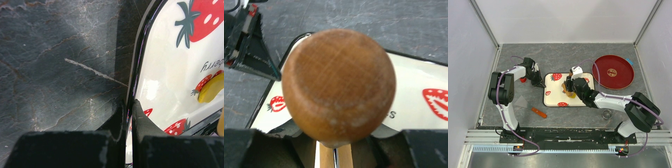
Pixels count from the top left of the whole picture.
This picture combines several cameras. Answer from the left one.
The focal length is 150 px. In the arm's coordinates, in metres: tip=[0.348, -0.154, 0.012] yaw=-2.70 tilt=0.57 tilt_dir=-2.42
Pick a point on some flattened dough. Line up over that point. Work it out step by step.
Flattened dough: pixel (212, 87)
Spot straight below the gripper: (126, 99)
Offset right in the picture ~ 0.162 m
Offset up in the picture ~ -0.059 m (as if seen from straight overhead; perspective puts the point's pixel above the landing spot)
Picture right, in the arm's axes = (cos(yaw), sin(yaw)) = (cos(-2.70), sin(-2.70)) = (-0.904, -0.427)
Picture up, in the arm's axes = (-sin(yaw), cos(yaw)) = (0.427, -0.904)
Move = offset right * picture right + offset up * picture up = 0.162 * (-0.904, -0.427) + (-0.059) * (0.427, -0.904) = (-0.172, -0.016) m
Goal = tip + move = (0.348, -0.154) + (-0.172, -0.016) = (0.176, -0.170) m
Length of the move = sqrt((-0.172)**2 + (-0.016)**2) = 0.173 m
Already lined up (within 0.02 m)? 0.173 >= 0.02, so no
